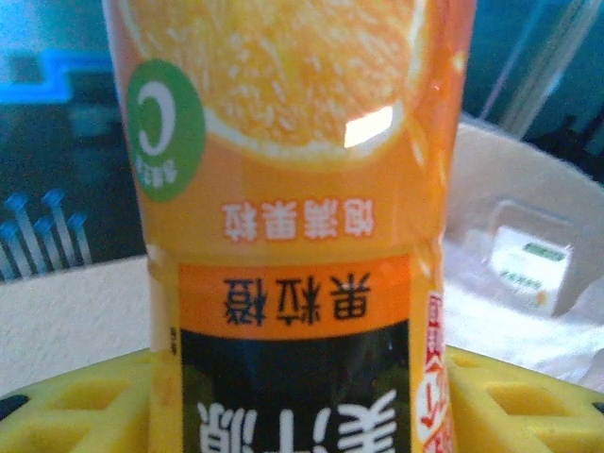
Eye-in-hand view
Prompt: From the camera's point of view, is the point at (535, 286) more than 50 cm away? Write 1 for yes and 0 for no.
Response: 0

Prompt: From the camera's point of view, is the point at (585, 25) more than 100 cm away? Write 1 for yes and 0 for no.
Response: 0

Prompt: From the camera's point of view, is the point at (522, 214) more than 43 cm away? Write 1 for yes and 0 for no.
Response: 0

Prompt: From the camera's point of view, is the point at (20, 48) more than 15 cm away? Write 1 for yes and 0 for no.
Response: 1

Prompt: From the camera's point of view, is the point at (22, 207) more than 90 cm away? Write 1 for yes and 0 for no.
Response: 0

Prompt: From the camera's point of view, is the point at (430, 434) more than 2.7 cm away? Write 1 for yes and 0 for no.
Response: 1

